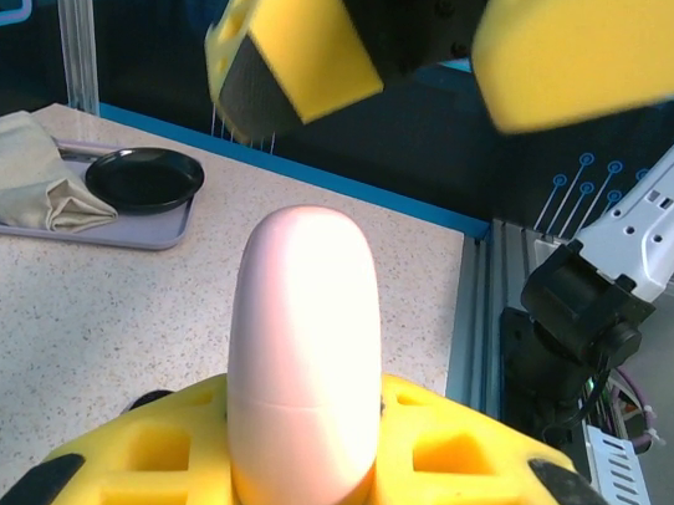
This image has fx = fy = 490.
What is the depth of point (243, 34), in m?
0.123
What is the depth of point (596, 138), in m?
0.631
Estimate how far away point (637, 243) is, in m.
0.362
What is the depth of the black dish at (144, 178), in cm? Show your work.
Actual span ≈ 14.7 cm
Edges: (85, 180), (203, 180)
Span in the image = 203 − 85 = 118 px
Depth = focal length × actual span ÷ span in the image = 490 × 14.7 ÷ 118 = 61.0 cm
